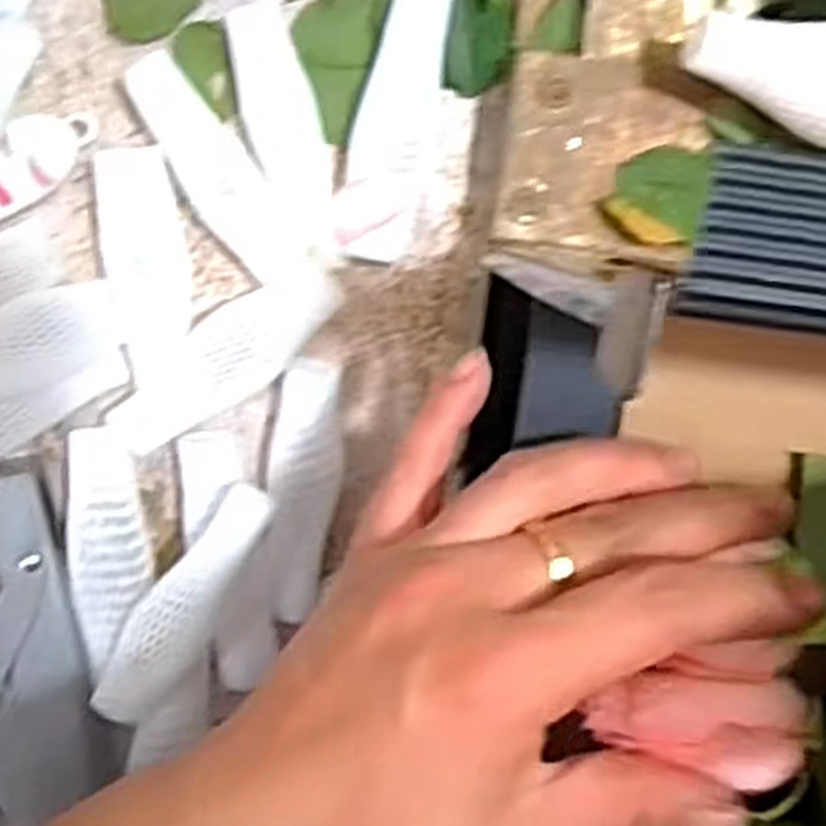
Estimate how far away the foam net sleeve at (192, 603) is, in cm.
34.7
